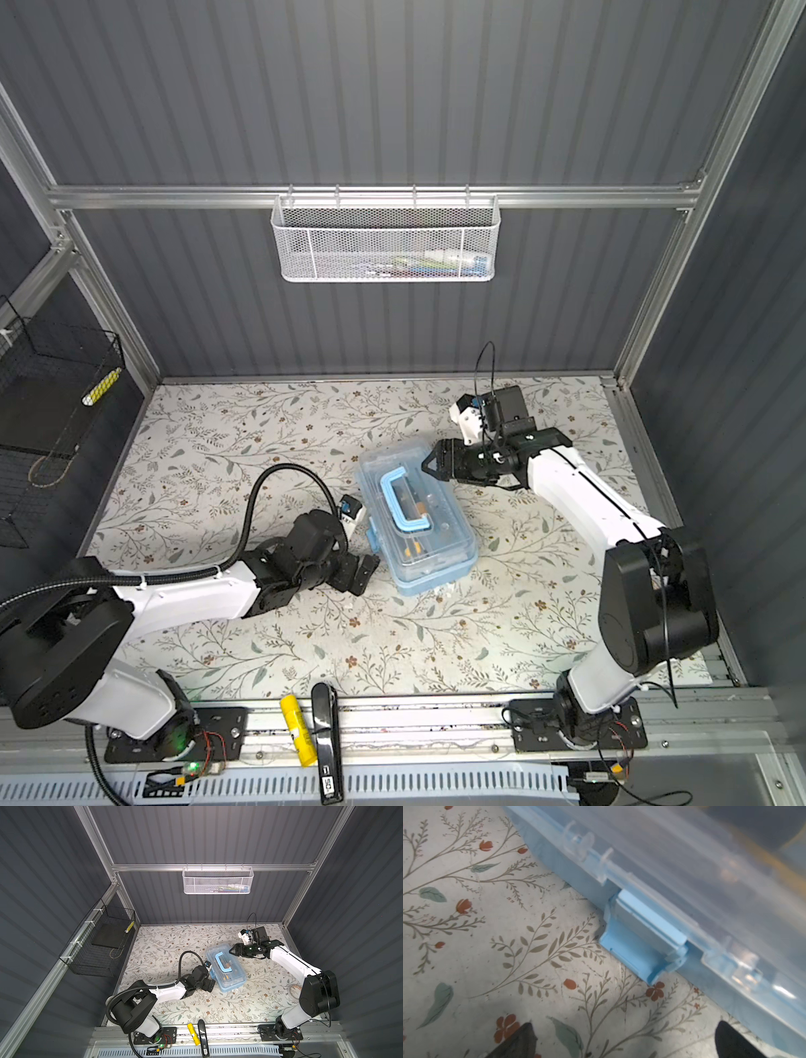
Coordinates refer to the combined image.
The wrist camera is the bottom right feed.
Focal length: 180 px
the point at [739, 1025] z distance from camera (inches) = 4.8
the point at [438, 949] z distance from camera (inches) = 5.9
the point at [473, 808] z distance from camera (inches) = 7.1
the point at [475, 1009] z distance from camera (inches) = 5.4
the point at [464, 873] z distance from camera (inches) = 6.5
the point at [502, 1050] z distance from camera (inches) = 3.1
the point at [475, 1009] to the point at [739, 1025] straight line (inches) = 7.3
